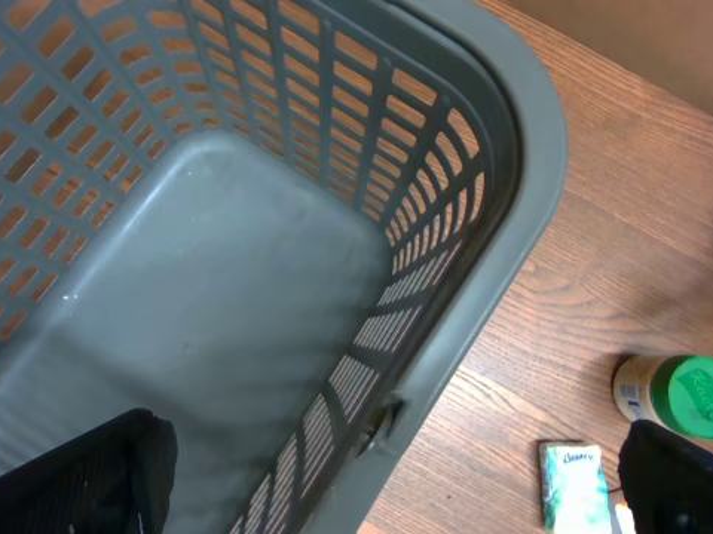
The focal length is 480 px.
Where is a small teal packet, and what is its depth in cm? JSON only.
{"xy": [571, 460], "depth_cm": 42.0}
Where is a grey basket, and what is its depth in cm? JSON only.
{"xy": [204, 279], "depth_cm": 41.9}
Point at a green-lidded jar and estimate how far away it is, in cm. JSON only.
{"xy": [679, 390], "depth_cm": 38.3}
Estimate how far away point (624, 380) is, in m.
0.447
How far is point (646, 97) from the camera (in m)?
0.529
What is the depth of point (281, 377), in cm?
41.0
